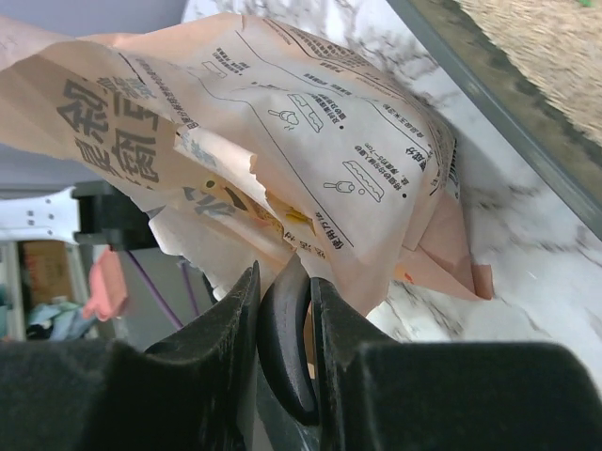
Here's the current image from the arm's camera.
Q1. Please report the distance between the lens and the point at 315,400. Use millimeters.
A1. 102 mm

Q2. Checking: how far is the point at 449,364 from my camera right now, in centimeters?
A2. 3.3 cm

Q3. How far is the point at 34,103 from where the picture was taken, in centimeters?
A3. 12.7 cm

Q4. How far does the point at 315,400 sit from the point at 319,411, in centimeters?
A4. 0.3 cm

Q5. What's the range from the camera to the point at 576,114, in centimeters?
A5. 18.1 cm

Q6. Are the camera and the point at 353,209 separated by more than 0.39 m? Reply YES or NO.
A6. NO

